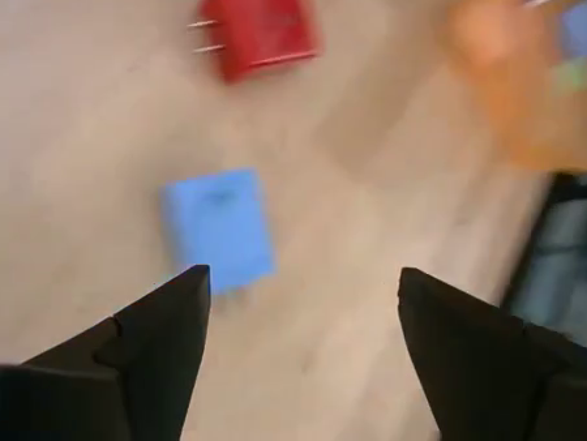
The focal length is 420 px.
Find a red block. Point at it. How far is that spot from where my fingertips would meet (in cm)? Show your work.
Where the fingertips would meet: at (302, 284), depth ≈ 11.0 cm
Red block: at (260, 26), depth ≈ 23.4 cm
Forward = object depth - fingertip depth = 23.4 - 11.0 = 12.4 cm
Right of the fingertips ≈ -1.2 cm
Down from the fingertips ≈ -12.1 cm
Total distance = sqrt(forward^2 + right^2 + down^2) = sqrt(12.4^2 + (-1.2)^2 + (-12.1)^2) = 17.4 cm
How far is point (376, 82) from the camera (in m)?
0.331
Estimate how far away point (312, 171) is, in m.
0.286
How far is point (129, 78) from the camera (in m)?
0.219
